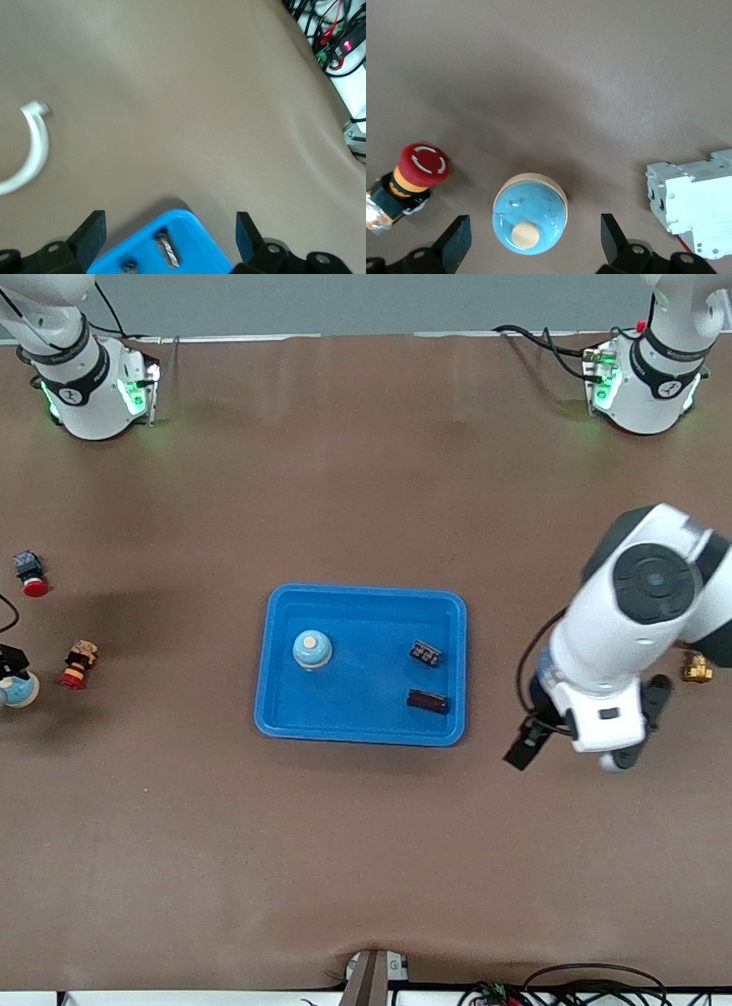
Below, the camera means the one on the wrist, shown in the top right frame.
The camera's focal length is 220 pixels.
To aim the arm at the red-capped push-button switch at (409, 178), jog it nine centimetres left and three centimetres up.
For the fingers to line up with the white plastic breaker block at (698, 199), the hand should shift eleven centimetres right.
